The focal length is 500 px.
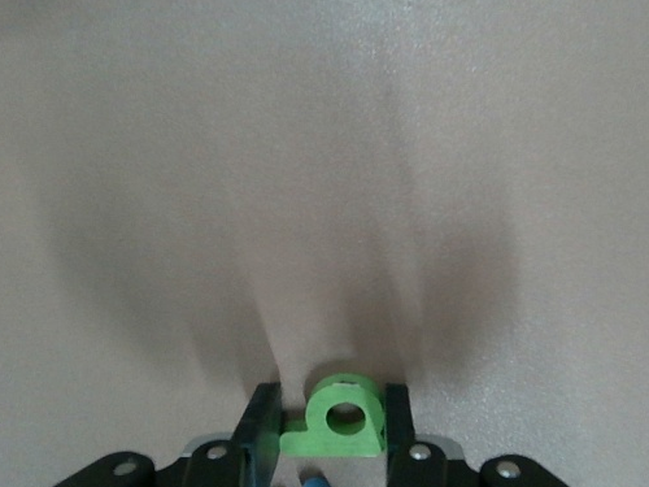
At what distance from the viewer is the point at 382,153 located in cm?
14.4

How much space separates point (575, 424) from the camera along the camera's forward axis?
0.15 m

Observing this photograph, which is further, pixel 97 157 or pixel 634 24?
pixel 97 157

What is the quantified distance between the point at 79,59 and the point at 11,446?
128mm

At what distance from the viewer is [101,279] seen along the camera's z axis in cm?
16.1

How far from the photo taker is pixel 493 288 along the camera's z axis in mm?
146

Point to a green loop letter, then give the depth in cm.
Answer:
[338, 417], 15.8 cm

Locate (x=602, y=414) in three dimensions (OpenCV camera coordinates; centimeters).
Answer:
(8.6, 5.3, 14.8)

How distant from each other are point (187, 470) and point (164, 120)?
96 millimetres

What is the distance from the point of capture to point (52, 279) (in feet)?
0.54

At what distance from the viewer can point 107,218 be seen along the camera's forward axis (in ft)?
0.52

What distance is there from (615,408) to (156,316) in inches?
5.70

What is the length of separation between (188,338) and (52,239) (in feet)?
0.17

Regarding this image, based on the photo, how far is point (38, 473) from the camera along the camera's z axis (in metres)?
0.17

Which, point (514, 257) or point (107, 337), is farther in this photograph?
point (107, 337)

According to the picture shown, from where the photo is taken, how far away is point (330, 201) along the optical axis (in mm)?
148

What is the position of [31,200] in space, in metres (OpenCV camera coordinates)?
(-0.089, -0.013, 0.160)
